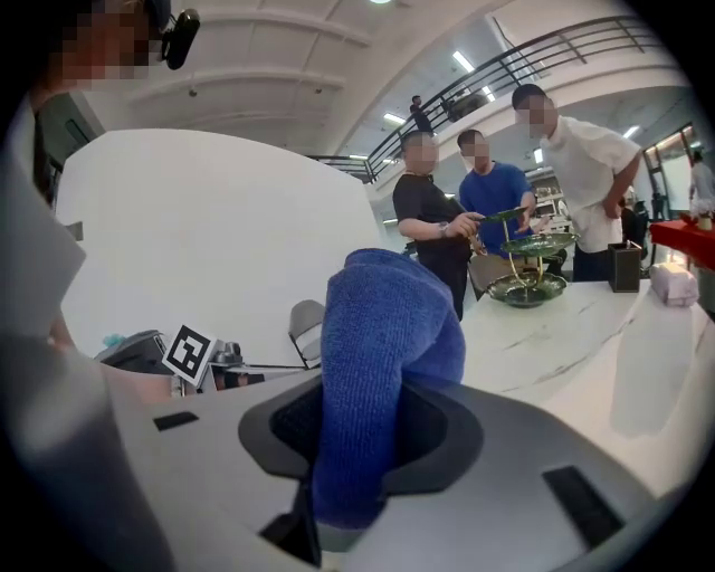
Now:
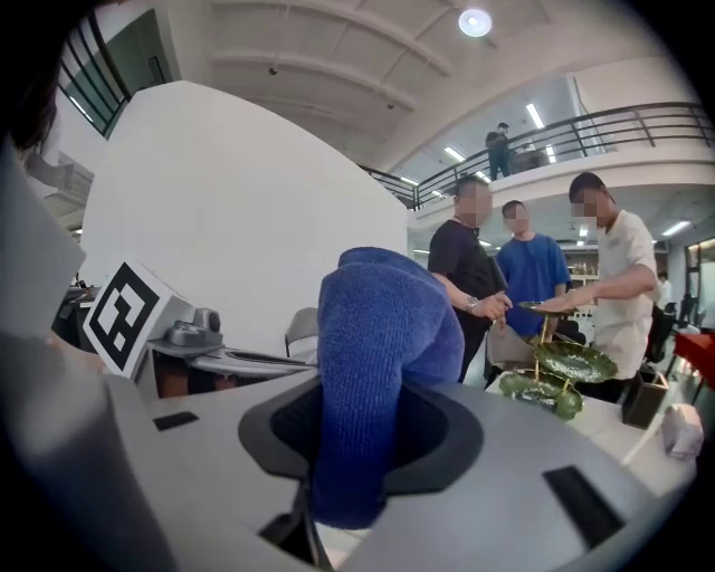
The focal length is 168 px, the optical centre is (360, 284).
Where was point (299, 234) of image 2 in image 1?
[270, 236]
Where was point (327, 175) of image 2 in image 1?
[278, 174]
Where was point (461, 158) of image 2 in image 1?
[402, 120]
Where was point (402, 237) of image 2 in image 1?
[368, 211]
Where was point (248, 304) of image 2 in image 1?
[244, 318]
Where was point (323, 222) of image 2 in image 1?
[288, 218]
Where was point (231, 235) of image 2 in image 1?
[206, 258]
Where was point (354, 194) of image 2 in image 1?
[309, 183]
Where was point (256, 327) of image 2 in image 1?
[260, 337]
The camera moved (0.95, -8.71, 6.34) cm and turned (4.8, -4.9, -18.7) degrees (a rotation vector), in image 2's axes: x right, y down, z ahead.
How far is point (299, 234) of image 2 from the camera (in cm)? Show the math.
Same point in image 1: (270, 236)
Lens distortion: too large to triangulate
Estimated depth: about 146.4 cm
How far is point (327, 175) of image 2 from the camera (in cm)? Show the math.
Same point in image 1: (278, 174)
Lens distortion: too large to triangulate
Estimated depth: about 155.0 cm
